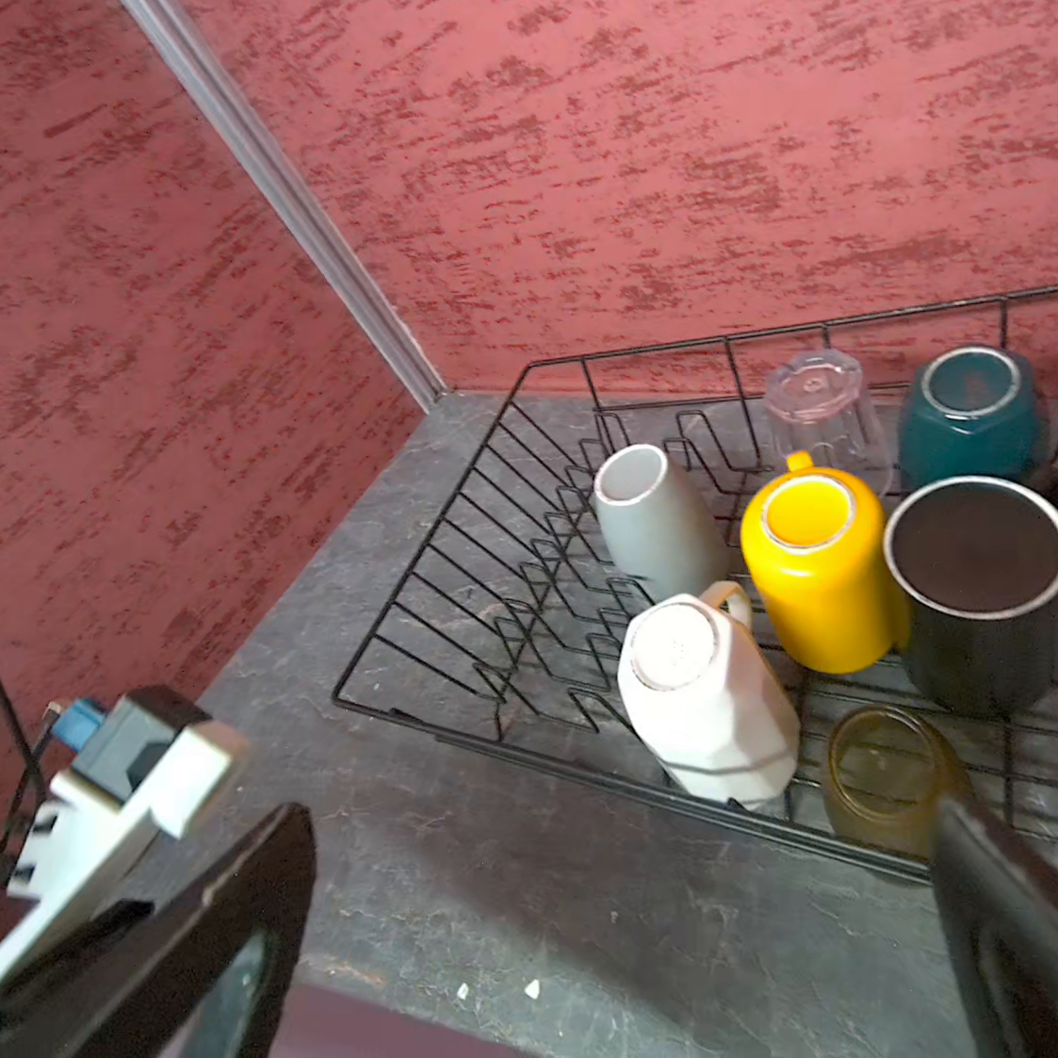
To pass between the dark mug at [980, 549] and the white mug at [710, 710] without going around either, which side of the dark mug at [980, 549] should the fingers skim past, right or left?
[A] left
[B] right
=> A
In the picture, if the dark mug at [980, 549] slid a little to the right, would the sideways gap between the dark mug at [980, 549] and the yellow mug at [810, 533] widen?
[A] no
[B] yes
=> B
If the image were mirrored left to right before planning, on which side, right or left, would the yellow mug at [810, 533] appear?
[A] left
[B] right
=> A
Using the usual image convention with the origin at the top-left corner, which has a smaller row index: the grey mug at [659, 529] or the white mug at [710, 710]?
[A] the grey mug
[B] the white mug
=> A
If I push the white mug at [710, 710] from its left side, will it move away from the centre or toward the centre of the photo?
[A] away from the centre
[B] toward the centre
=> A
